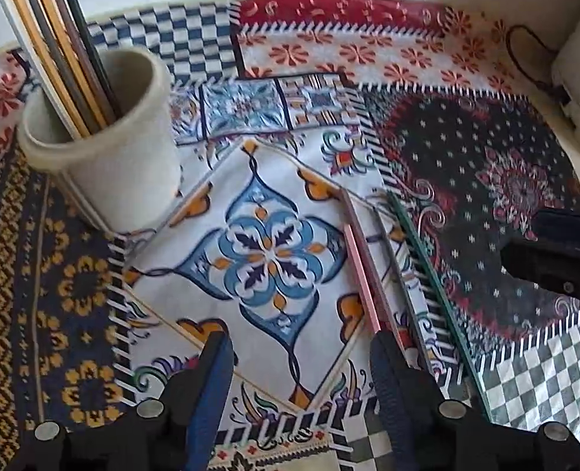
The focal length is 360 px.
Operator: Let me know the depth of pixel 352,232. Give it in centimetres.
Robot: 24.5 centimetres.
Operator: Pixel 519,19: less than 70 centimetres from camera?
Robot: Yes.
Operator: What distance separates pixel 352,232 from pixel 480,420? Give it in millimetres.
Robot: 183 millimetres.
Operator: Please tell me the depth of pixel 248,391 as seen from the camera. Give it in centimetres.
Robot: 19.5 centimetres.
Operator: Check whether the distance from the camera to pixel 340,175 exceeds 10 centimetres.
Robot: Yes.
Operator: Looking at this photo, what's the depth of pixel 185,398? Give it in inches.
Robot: 3.2 inches.
